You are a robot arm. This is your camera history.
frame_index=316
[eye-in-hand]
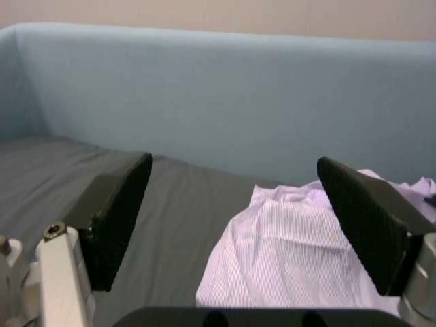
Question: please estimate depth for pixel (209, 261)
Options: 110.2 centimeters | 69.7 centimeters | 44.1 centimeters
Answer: 44.1 centimeters

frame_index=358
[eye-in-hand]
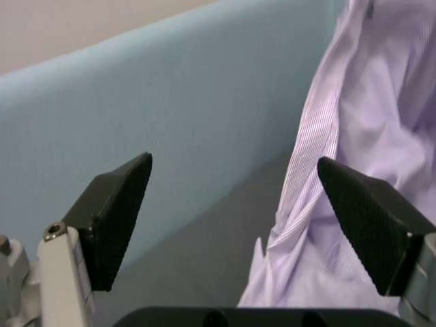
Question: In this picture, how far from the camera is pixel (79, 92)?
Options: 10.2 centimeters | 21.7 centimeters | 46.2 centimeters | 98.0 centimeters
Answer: 46.2 centimeters

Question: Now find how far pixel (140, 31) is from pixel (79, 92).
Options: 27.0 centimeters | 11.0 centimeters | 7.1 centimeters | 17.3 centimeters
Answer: 17.3 centimeters

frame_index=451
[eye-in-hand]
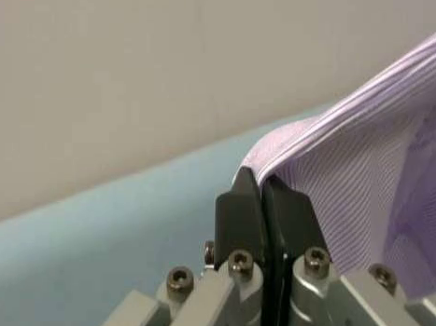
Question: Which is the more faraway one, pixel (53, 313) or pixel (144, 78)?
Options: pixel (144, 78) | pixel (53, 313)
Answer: pixel (144, 78)

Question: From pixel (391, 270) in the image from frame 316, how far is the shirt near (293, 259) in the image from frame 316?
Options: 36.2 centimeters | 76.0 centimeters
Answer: 36.2 centimeters

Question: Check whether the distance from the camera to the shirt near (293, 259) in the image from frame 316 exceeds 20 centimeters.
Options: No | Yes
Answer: Yes

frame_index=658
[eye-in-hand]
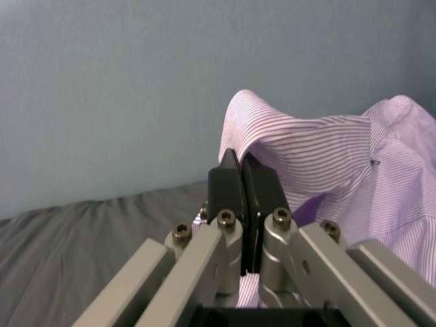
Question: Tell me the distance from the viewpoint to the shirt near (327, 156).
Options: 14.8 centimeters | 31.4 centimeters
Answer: 14.8 centimeters

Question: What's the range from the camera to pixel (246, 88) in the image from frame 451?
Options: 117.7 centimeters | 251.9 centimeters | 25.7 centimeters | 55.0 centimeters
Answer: 55.0 centimeters

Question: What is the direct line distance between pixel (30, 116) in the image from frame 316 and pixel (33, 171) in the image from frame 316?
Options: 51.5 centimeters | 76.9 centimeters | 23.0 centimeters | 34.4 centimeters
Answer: 51.5 centimeters

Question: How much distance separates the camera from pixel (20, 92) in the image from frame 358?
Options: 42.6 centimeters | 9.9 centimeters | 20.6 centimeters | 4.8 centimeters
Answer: 42.6 centimeters

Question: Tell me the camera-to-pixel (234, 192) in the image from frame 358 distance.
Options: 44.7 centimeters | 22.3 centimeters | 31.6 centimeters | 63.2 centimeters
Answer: 63.2 centimeters

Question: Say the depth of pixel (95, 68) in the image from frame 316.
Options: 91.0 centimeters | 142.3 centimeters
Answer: 91.0 centimeters

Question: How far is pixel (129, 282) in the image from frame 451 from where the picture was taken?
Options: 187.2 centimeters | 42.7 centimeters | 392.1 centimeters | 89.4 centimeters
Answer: 42.7 centimeters

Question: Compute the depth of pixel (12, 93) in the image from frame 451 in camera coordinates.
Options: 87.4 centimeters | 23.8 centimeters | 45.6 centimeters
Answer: 45.6 centimeters

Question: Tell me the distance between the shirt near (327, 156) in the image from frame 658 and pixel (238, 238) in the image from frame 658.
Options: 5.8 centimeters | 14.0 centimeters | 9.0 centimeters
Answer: 9.0 centimeters

